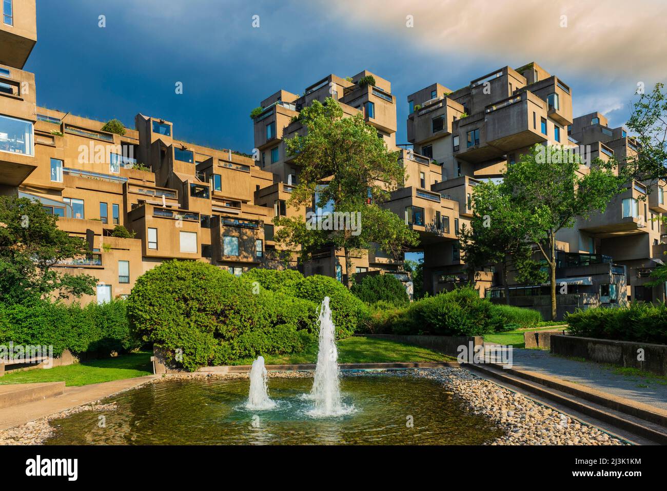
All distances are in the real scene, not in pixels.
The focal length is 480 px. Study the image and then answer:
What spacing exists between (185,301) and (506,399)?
1161 cm

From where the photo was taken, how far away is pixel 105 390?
13.9 m

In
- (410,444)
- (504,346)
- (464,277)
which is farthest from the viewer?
(464,277)

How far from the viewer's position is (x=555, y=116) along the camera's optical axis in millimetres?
55281

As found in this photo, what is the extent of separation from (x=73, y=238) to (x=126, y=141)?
95.7ft

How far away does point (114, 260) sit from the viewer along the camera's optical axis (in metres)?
34.7

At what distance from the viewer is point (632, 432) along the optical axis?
7.95 metres

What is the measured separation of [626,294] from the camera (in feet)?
148

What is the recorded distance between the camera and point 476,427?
915 cm

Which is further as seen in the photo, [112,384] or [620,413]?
[112,384]

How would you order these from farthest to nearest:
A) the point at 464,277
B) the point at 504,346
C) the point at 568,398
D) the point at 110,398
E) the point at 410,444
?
the point at 464,277 → the point at 504,346 → the point at 110,398 → the point at 568,398 → the point at 410,444

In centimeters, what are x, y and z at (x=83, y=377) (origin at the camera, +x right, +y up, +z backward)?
(-860, -456, -1662)

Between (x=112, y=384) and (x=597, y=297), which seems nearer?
(x=112, y=384)

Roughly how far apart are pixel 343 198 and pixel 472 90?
38730 millimetres

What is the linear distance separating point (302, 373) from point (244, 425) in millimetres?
8112

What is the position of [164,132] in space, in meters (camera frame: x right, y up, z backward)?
(-18.77, 12.57, -53.75)

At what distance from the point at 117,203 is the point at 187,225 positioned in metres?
6.61

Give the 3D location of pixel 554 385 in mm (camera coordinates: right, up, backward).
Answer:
(5334, -3383, -11656)

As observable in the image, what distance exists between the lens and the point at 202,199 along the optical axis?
44.8 m

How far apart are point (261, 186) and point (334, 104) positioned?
20.6m

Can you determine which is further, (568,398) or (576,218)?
(576,218)

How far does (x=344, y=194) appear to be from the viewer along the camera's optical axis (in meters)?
32.2

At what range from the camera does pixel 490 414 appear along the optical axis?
1006cm
